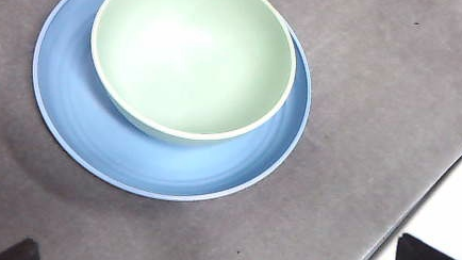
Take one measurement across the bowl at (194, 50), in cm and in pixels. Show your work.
True span ~ 14.2 cm
Opposite edges: (92, 54), (294, 54)
Span in the image = 294 - 92 = 202 px
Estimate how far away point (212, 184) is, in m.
0.33
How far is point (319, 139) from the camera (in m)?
0.38
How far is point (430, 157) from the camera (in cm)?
38.9
